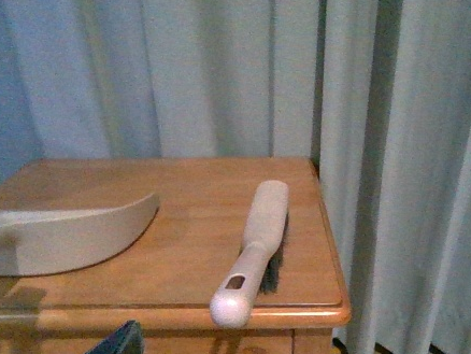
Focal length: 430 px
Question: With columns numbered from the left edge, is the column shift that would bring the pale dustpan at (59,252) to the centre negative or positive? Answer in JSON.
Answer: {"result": "positive"}

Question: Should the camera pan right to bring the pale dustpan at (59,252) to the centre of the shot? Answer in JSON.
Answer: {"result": "no"}

